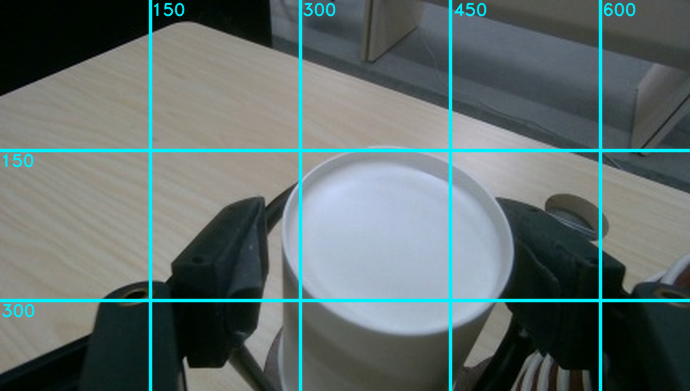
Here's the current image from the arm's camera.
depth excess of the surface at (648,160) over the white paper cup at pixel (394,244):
125 cm
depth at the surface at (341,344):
7 cm
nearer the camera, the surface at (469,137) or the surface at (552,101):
the surface at (469,137)
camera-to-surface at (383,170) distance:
10 cm
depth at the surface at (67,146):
33 cm
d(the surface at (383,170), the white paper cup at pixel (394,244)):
2 cm
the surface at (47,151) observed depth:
32 cm
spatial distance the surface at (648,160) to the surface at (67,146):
173 cm
